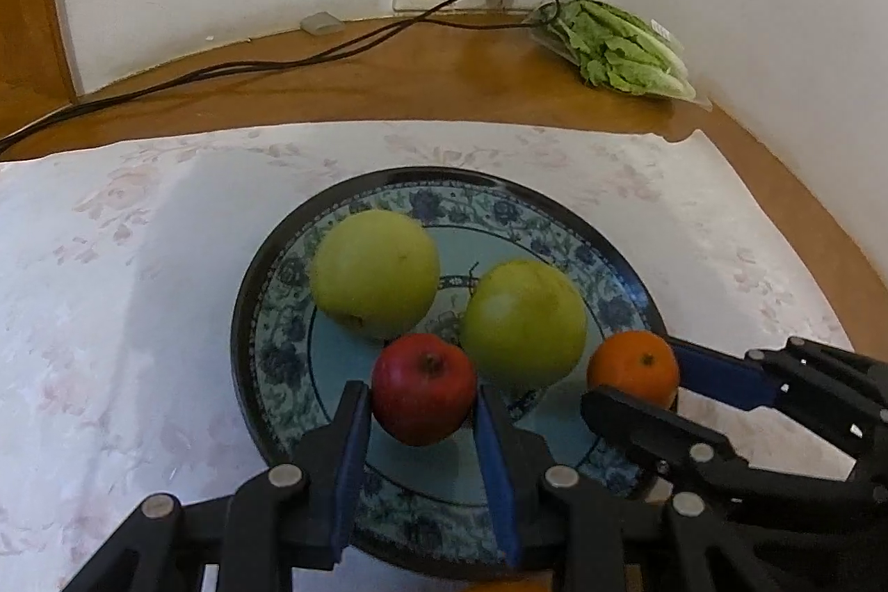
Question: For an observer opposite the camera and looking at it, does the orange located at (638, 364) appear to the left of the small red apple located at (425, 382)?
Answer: yes

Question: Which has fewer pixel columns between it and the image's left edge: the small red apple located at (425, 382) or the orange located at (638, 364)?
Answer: the small red apple

